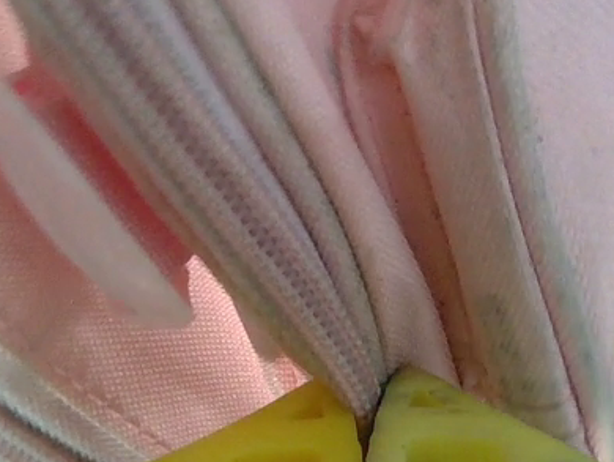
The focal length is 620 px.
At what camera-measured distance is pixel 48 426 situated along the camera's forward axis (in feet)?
0.345

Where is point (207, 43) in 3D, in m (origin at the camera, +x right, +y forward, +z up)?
(-0.011, 0.071, 0.022)

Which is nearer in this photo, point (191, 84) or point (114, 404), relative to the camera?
point (191, 84)

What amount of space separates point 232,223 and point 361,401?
28 millimetres

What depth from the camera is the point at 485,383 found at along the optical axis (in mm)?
100

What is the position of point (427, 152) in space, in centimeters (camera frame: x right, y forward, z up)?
(1.8, 9.3, 1.2)

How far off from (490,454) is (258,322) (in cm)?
3.1

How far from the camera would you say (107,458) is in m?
0.110

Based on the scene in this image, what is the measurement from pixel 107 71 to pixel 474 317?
0.210 ft

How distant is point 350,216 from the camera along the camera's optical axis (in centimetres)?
8.1

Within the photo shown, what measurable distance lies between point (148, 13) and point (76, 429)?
0.232ft

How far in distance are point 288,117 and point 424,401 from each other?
0.040 m

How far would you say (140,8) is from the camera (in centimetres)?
6.7

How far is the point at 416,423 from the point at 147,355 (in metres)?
0.055

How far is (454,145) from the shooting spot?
0.300 feet

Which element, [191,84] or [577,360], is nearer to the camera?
[191,84]

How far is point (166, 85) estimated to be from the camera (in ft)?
0.226

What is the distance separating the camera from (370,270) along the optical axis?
0.082 metres

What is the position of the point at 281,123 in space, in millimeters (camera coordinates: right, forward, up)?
(-3, 76, 13)

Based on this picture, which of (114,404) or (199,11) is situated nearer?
(199,11)

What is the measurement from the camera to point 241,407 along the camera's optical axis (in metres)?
0.121
